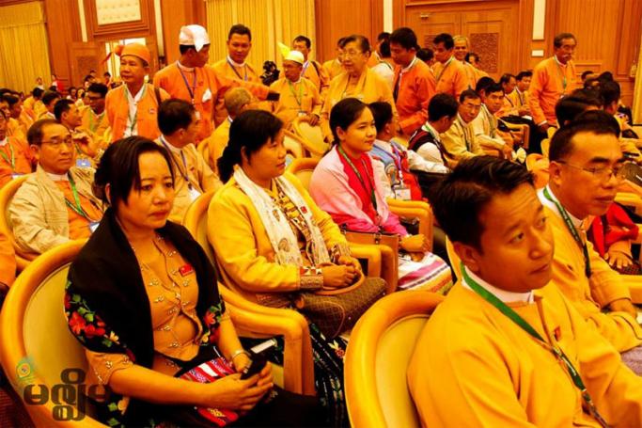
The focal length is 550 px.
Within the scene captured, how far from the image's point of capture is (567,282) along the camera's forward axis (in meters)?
1.72

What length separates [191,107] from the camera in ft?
10.5

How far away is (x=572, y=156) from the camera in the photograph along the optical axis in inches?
70.8

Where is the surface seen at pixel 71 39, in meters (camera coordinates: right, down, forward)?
(-6.16, -4.32, 13.69)

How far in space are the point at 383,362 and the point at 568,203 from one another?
1.01 m

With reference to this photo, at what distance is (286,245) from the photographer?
2150mm

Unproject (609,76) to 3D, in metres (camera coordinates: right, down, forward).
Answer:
(3.49, -1.66, 6.69)

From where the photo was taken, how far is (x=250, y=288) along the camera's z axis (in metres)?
2.01

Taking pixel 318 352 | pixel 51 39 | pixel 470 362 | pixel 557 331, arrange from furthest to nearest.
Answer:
pixel 51 39, pixel 318 352, pixel 557 331, pixel 470 362

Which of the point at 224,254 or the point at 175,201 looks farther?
the point at 175,201

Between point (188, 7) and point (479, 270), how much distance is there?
11891mm

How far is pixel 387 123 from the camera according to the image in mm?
3383

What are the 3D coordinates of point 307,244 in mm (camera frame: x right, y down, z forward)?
(-55, 125, 2295)

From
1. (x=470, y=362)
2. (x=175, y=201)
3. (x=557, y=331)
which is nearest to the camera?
(x=470, y=362)

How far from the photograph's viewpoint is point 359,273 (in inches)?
88.7

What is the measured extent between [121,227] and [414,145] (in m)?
2.62

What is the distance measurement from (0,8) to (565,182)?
1754cm

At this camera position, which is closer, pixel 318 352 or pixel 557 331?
pixel 557 331

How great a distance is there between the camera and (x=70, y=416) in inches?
49.1

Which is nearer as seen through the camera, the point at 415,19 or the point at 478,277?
the point at 478,277

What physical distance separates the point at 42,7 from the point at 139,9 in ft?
11.1

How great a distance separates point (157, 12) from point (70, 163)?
10.7m

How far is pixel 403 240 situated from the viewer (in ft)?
9.24
